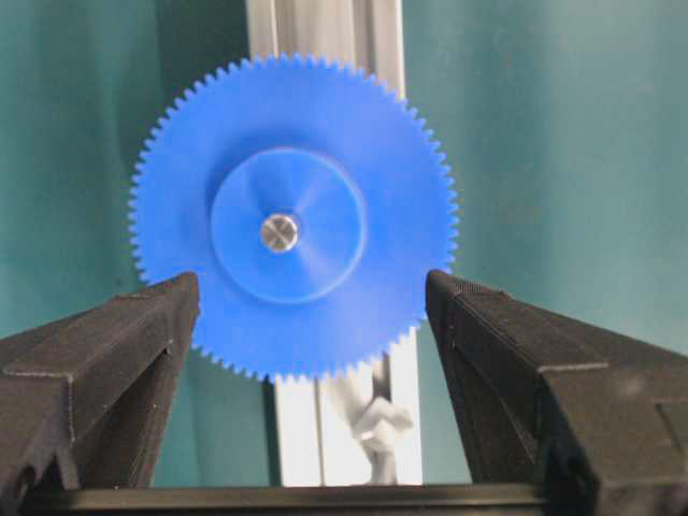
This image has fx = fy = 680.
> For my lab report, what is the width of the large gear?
Probably around 4.9 inches.
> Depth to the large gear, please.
Estimated at 10.4 inches.
